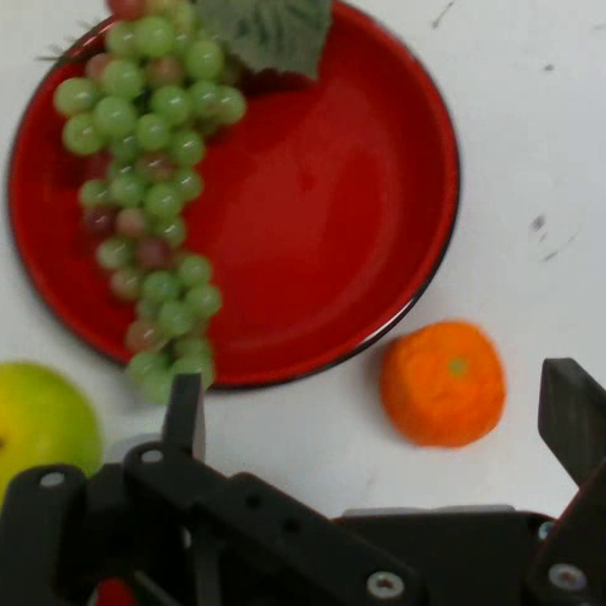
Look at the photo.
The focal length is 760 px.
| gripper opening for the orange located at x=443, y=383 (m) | 0.057 |
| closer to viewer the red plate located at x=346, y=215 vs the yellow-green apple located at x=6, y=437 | yellow-green apple |
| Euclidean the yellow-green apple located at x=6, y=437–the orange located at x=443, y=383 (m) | 0.196 |
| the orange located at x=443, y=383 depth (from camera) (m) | 0.344 |
